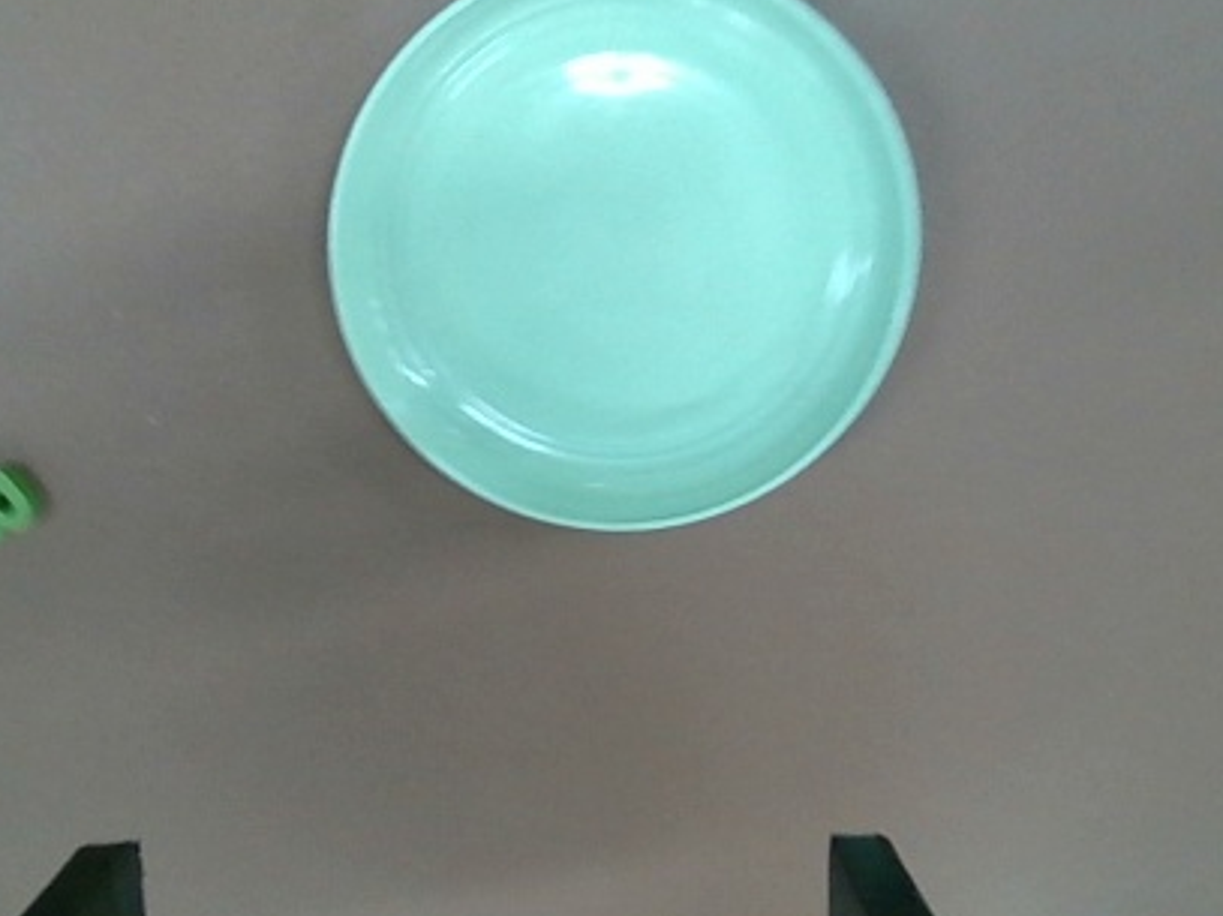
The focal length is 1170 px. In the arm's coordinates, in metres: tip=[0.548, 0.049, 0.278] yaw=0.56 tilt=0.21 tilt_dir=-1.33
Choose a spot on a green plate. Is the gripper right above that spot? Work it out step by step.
Green plate: pixel (623, 235)
Spot straight below the gripper: (574, 362)
Offset right in the image ≈ 0.017 m
Offset up in the image ≈ 0.046 m
Image right, in the arm's axes = (cos(yaw), sin(yaw)) = (cos(0.56), sin(0.56)) = (0.847, 0.531)
Image up, in the arm's axes = (-sin(yaw), cos(yaw)) = (-0.531, 0.847)
Move = offset right × image right + offset up × image up = 0.017 × (0.847, 0.531) + 0.046 × (-0.531, 0.847) = (-0.010, 0.048) m
Target = tip + move = (0.548, 0.049) + (-0.010, 0.048) = (0.538, 0.097) m
Distance to move = √((-0.010)² + 0.048²) = 0.049 m
Lined up (within 0.02 m)? 0.049 ≥ 0.02, so no
